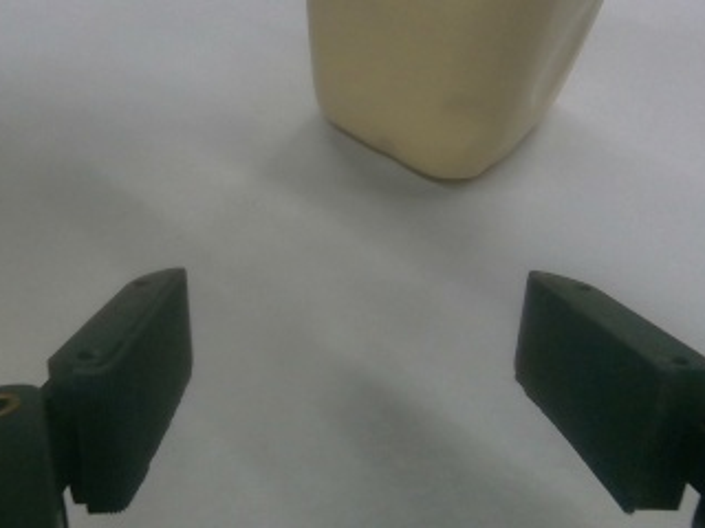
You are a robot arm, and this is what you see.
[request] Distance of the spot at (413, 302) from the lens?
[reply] approx. 16.1 cm
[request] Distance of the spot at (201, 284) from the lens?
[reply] approx. 16.3 cm
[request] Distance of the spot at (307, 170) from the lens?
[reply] approx. 19.3 cm
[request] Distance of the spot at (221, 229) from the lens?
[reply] approx. 17.6 cm
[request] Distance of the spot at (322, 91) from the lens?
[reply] approx. 18.8 cm
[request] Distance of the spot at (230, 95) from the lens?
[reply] approx. 21.9 cm
